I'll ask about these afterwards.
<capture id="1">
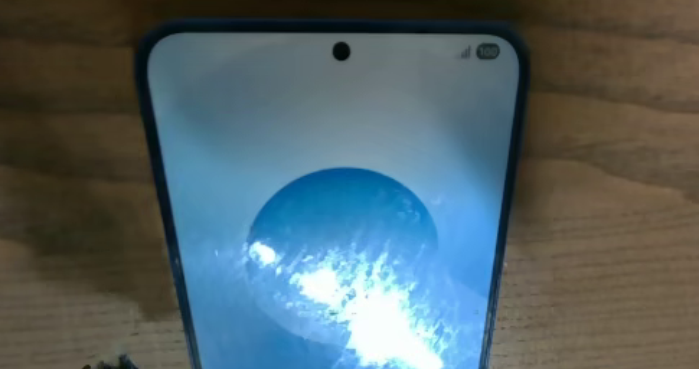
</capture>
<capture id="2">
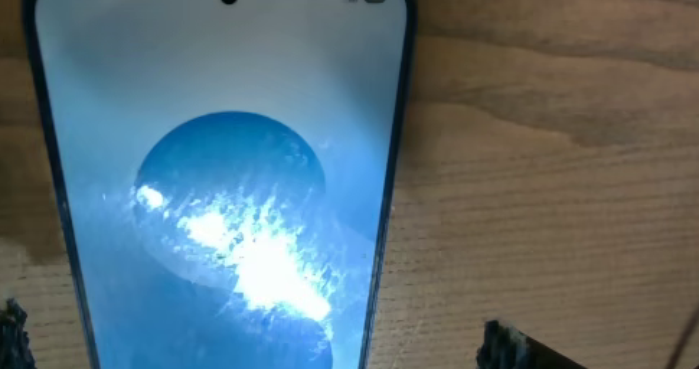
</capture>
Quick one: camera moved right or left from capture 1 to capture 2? right
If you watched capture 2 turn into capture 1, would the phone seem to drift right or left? right
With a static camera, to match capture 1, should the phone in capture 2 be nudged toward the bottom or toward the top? toward the bottom
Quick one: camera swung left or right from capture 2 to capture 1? left
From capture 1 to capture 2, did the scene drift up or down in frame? up
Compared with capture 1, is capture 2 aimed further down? yes
